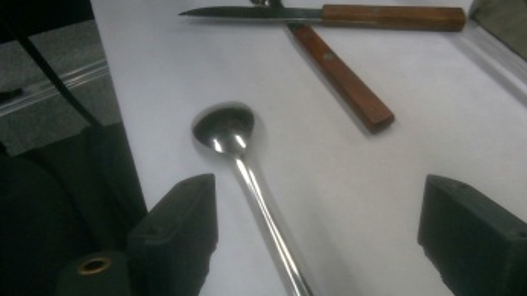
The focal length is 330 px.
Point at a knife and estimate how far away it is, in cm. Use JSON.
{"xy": [399, 17], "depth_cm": 22.8}
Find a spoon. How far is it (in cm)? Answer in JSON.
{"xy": [222, 130], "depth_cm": 18.9}
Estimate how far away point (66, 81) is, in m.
1.18
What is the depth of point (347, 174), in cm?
18.1
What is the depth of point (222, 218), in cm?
17.5
